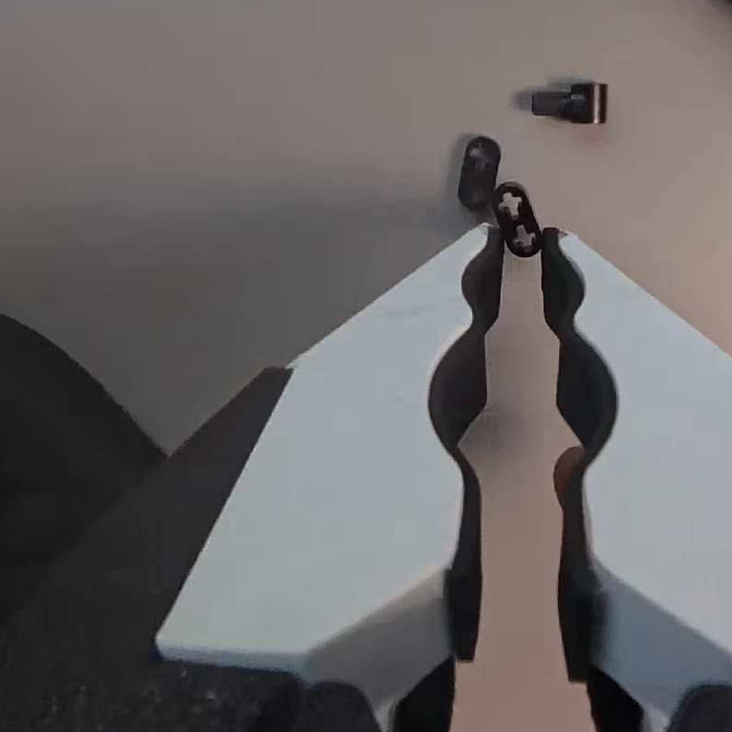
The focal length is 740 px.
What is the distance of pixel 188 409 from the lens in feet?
0.616

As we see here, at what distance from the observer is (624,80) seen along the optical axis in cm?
14.0

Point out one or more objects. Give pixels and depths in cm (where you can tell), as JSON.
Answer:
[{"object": "small black link", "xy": [519, 220]}, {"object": "black pin", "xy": [568, 102], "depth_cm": 13.8}]

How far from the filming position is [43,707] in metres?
0.069

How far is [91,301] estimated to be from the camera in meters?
0.184

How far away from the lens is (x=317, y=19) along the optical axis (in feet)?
0.497

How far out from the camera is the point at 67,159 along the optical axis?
0.174 metres

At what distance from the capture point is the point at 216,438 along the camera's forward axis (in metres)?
0.092
